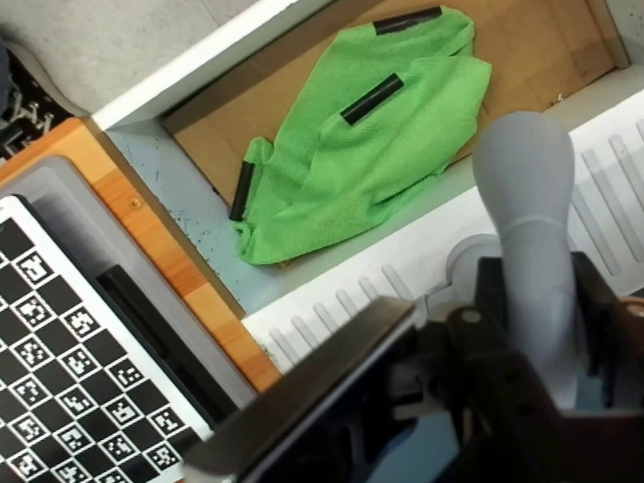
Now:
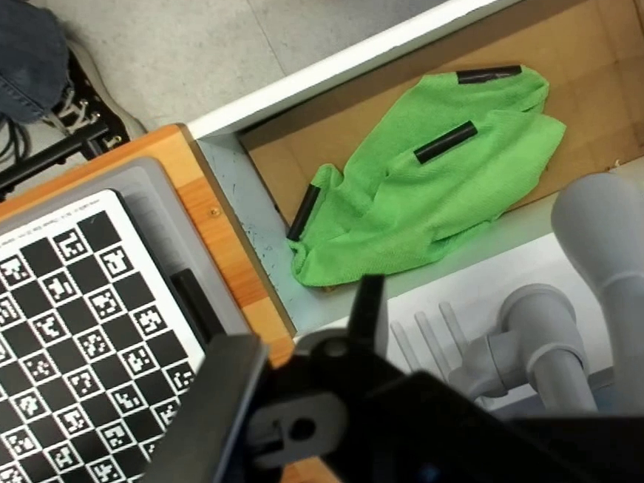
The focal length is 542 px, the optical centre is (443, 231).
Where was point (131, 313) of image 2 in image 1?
[61, 317]
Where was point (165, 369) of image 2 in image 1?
[107, 368]
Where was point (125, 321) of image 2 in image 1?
[57, 326]
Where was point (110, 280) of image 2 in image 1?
[33, 287]
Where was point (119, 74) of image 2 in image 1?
[67, 71]
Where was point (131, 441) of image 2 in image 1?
[89, 442]
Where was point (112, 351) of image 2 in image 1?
[50, 357]
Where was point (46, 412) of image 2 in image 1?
[1, 424]
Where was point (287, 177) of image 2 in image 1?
[220, 157]
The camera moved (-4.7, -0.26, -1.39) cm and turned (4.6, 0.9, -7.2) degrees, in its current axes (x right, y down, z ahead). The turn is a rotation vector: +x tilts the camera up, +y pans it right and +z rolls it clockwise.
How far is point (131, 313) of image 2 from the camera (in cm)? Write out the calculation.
Same point in image 1: (61, 317)
Lens distortion: small
With the camera's turn undone = (61, 317) rotated by (-4.6, -0.9, 7.2) degrees = (32, 313)
Disparity in x = 32 - 131 = -99 px
Pixels from centre = 32 - 443 = -411 px
Depth = (focal length × move right - pixels from centre × move ahead) / disparity = (542 × (-4.7) - (-411) × (-1.39)) / (-99) = (-2547.4 - 571.29) / (-99) = -3118.69 / (-99) = 31.5 cm
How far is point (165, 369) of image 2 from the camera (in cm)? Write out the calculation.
Same point in image 1: (107, 368)
Lens distortion: small
With the camera's turn undone = (107, 368) rotated by (-4.6, -0.9, 7.2) degrees = (70, 371)
Disparity in x = 70 - 165 = -95 px
Pixels from centre = 70 - 443 = -373 px
Depth = (focal length × move right - pixels from centre × move ahead) / disparity = (542 × (-4.7) - (-373) × (-1.39)) / (-95) = (-2547.4 - 518.47) / (-95) = -3065.87 / (-95) = 32.3 cm
